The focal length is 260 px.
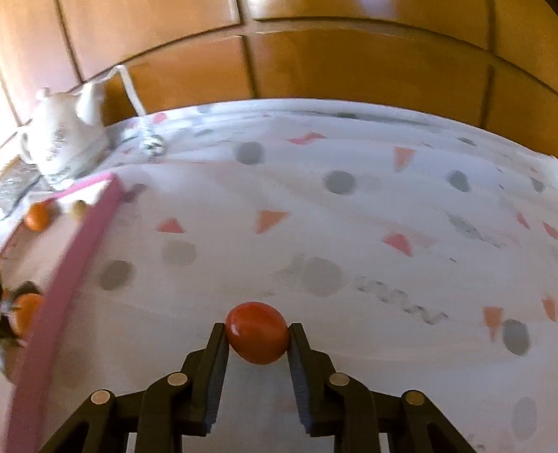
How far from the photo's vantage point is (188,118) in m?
0.382

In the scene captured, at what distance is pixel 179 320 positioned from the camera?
14.2cm

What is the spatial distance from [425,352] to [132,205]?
28.2 cm

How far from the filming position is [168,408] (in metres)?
0.055

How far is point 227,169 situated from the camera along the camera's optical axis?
0.262 meters

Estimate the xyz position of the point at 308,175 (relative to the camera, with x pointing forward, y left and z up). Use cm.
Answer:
(24.7, -2.9, 5.0)

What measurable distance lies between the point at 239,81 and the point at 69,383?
1.438 ft

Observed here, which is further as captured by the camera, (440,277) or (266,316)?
(440,277)

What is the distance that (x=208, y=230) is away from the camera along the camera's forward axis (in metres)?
0.202

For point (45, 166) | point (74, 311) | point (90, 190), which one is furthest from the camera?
point (45, 166)

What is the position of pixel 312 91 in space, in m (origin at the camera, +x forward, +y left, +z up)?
(0.363, -0.055, 0.212)

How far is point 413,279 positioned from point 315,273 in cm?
6.9

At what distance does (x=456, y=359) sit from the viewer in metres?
0.110

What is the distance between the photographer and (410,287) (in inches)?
5.98

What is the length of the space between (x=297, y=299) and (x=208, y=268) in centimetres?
6.6

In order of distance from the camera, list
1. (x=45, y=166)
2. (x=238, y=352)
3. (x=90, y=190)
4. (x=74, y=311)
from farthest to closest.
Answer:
(x=45, y=166), (x=90, y=190), (x=74, y=311), (x=238, y=352)

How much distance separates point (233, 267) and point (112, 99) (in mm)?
484

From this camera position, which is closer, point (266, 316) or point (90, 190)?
point (266, 316)

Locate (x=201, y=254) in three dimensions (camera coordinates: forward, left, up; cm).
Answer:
(18.3, 5.7, -2.0)

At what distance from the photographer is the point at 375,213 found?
206 mm

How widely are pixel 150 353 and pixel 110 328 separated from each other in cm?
4.0

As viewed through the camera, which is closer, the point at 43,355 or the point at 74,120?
the point at 43,355

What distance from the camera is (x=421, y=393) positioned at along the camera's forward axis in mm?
63
